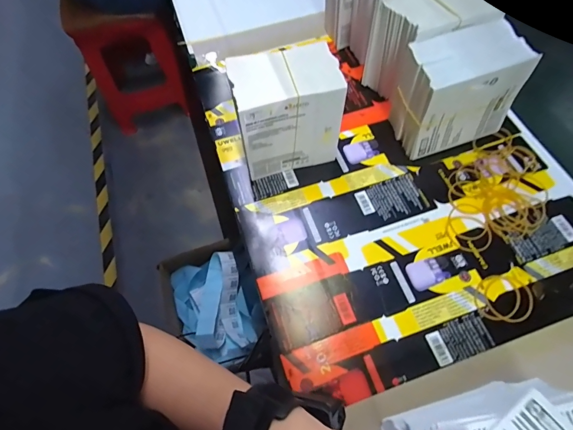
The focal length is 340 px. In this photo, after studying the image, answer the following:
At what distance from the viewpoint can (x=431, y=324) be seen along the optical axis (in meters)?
0.352

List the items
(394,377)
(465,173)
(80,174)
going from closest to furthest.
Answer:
(394,377) → (465,173) → (80,174)

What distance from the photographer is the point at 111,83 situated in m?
1.374

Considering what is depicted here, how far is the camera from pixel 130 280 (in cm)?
119.5

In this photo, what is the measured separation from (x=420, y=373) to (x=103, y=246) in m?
1.226

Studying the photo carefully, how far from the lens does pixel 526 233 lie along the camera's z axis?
392mm

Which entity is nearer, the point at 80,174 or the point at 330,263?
the point at 330,263

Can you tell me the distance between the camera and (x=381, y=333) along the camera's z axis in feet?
1.150

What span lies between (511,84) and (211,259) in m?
0.667

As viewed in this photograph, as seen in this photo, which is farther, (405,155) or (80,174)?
(80,174)

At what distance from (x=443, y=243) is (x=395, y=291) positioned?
0.270 feet

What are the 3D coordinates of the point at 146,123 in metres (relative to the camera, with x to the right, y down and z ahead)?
(-0.590, -0.387, 1.453)

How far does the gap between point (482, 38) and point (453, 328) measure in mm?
311

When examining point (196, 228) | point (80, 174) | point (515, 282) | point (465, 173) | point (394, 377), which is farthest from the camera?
point (80, 174)

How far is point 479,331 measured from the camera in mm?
349

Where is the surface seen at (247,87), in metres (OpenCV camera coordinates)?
(-0.039, -0.130, 0.350)

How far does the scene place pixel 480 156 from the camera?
0.447m

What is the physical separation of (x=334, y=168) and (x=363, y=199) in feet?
0.186

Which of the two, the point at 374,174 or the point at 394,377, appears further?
the point at 374,174

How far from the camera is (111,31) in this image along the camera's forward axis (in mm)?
1163

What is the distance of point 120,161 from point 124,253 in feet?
1.373

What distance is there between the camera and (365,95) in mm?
503

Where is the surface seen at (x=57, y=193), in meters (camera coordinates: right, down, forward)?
(-1.104, -0.104, 1.666)
